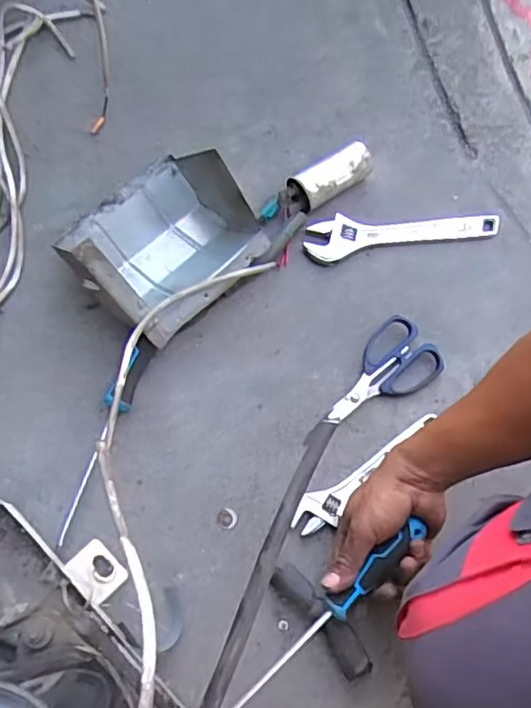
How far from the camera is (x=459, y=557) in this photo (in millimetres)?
420

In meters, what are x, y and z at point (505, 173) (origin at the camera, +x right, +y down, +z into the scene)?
(0.316, -0.238, 0.787)

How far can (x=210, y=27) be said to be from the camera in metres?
0.78

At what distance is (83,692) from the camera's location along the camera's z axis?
1.664 ft

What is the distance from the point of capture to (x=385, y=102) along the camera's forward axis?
779 mm

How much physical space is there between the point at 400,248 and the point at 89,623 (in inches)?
20.43

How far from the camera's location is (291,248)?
2.372ft

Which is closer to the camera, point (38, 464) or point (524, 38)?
point (38, 464)

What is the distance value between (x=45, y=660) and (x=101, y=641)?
51 mm

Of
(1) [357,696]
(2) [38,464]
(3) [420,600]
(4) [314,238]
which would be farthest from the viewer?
(4) [314,238]

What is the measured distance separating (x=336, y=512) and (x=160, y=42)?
0.61 m

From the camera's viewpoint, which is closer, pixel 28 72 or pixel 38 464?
pixel 38 464

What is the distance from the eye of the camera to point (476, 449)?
48.8 cm

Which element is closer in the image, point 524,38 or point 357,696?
point 357,696

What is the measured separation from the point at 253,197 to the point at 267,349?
21.6cm

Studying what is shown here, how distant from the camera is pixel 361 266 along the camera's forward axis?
2.364ft

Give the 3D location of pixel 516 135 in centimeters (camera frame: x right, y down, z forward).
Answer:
(34.0, -29.6, 80.8)

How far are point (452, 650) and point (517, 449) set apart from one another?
0.16 meters

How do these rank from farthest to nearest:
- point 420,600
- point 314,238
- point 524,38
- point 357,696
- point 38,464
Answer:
point 524,38 → point 314,238 → point 38,464 → point 357,696 → point 420,600

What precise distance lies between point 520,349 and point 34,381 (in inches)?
19.24

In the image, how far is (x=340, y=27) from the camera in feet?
2.54

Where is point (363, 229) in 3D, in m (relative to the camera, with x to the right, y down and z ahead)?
(0.118, -0.149, 0.721)

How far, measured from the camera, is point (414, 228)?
730 mm
